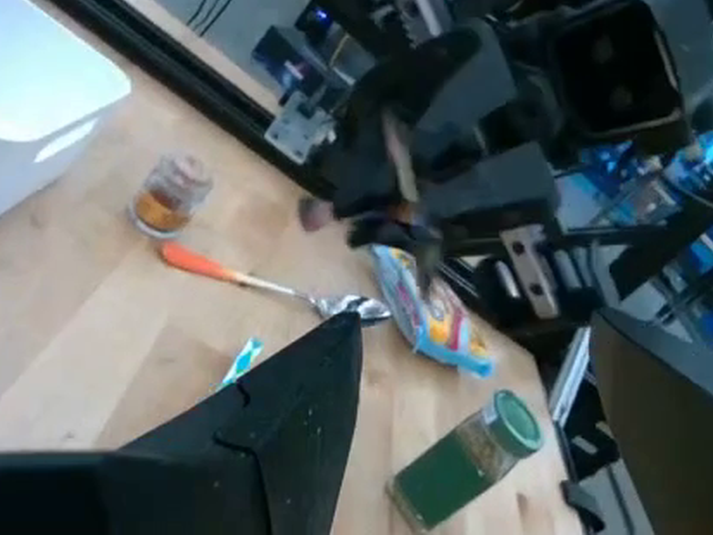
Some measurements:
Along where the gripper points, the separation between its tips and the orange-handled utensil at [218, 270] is 29 centimeters.
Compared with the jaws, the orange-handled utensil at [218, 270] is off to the left.
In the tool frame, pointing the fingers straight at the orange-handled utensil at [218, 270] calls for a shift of 16 centimeters left and 12 centimeters down.
